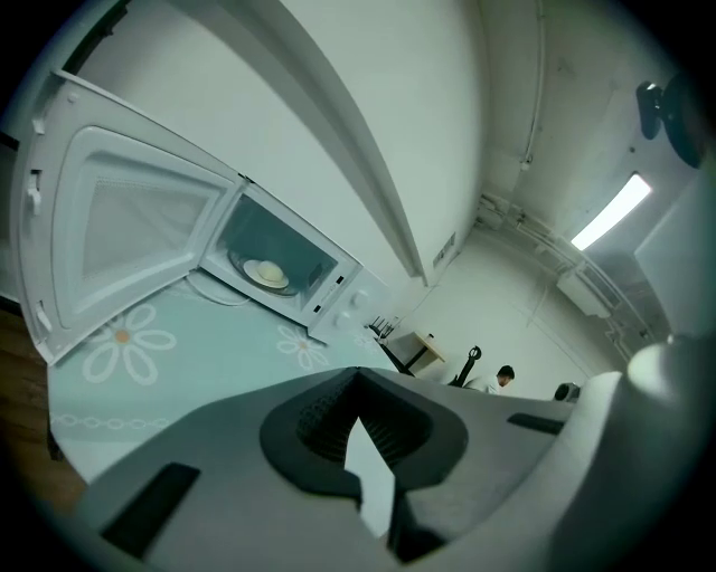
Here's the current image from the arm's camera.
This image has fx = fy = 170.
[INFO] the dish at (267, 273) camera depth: 0.4 metres
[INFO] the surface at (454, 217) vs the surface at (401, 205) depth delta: 0.8 metres
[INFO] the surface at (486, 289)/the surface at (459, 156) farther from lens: the surface at (486, 289)
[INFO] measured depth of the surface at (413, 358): 2.8 metres
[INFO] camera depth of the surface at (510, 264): 2.5 metres
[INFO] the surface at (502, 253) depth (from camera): 2.6 metres
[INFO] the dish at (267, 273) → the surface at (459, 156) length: 1.7 metres
